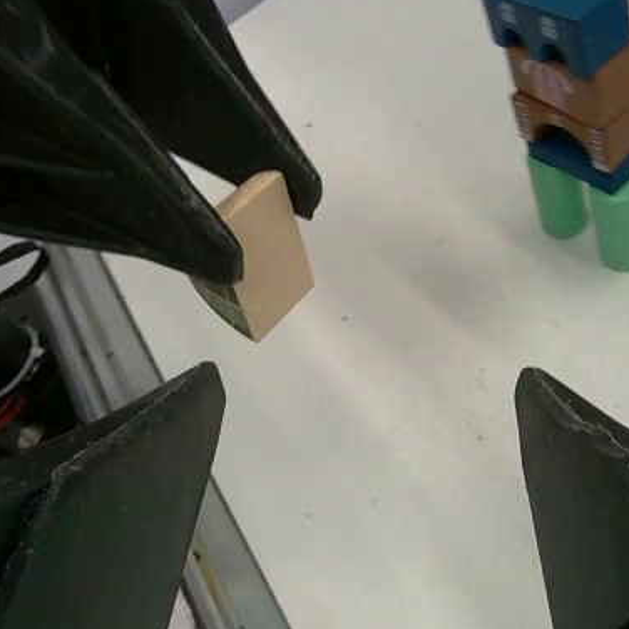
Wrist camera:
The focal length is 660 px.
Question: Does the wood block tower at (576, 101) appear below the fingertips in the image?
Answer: no

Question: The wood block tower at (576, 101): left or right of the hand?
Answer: right

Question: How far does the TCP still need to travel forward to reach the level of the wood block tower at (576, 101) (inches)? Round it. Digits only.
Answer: 7

